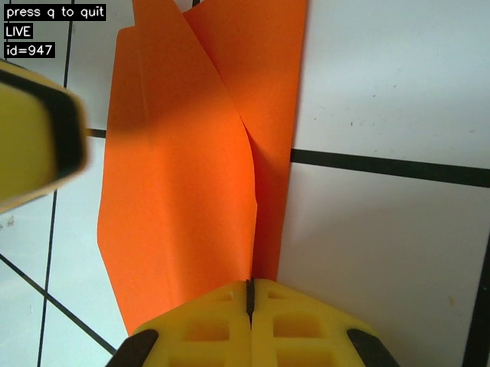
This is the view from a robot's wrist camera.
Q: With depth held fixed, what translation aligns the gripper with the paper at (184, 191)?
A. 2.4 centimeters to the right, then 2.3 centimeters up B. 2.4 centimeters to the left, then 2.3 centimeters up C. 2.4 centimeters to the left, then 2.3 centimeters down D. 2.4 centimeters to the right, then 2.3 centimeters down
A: B
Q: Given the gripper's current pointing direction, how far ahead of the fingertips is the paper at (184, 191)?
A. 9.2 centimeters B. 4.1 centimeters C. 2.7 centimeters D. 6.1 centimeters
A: C
